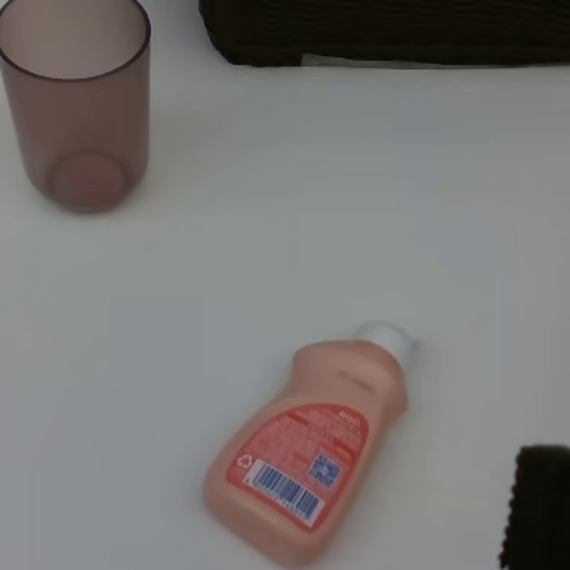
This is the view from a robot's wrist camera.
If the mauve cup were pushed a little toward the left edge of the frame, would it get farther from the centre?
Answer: Yes
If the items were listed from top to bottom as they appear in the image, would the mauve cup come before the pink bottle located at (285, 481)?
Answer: Yes
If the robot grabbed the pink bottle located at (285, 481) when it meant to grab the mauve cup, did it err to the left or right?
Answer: Right
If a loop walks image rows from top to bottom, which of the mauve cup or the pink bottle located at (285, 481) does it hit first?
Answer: The mauve cup
